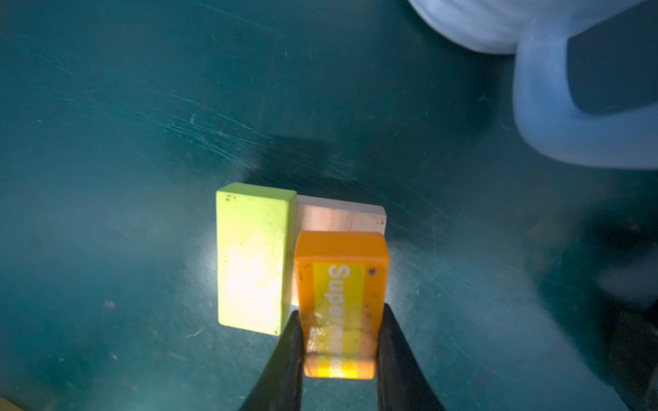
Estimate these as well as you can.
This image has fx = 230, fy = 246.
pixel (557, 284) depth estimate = 11.8 cm.
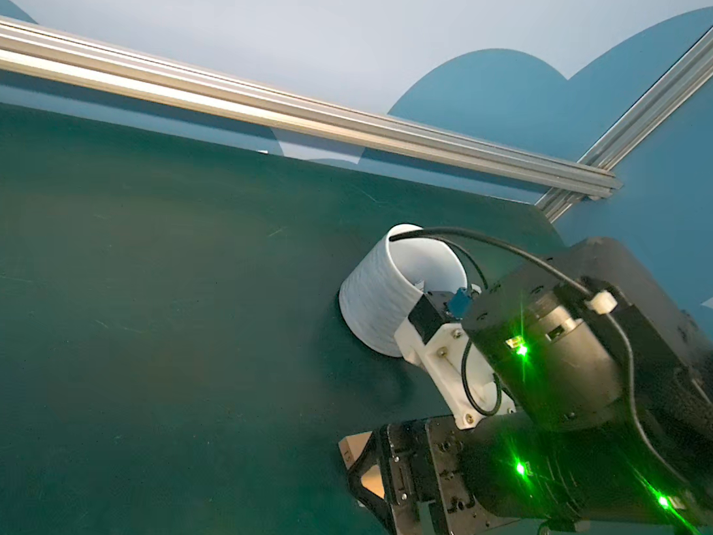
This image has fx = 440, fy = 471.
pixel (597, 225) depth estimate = 83.1 cm.
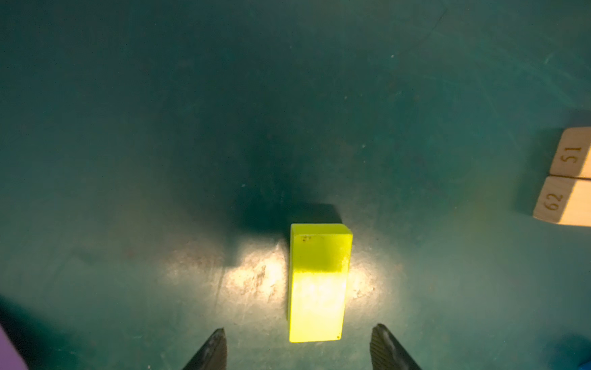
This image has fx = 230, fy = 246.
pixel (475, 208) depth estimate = 13.3 cm.
